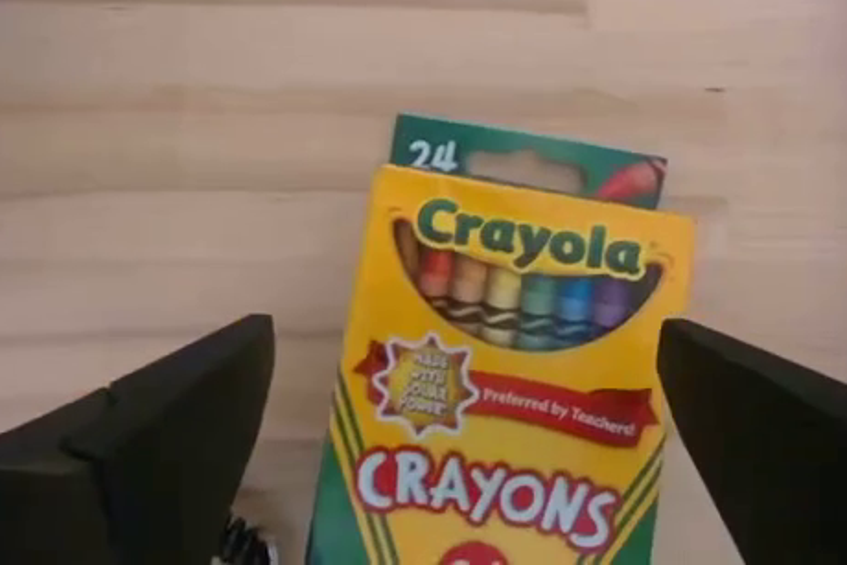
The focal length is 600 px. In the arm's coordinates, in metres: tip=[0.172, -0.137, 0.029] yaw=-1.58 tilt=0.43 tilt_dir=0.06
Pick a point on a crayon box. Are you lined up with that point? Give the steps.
Crayon box: pixel (492, 464)
Where the gripper would land: (474, 332)
Error right in the image: about 0.004 m
Error up in the image: about -0.027 m
Image right, in the arm's axes = (cos(yaw), sin(yaw)) = (cos(-1.58), sin(-1.58)) = (-0.009, -1.000)
Image up, in the arm's axes = (-sin(yaw), cos(yaw)) = (1.000, -0.009)
Move = error right * image right + error up * image up = 0.004 * (-0.009, -1.000) + (-0.027) * (1.000, -0.009) = (-0.027, -0.004) m
Goal = tip + move = (0.172, -0.137) + (-0.027, -0.004) = (0.145, -0.141) m
Length of the move = sqrt((-0.027)^2 + (-0.004)^2) = 0.027 m
Lined up (within 0.02 m)? 0.027 >= 0.02, so no
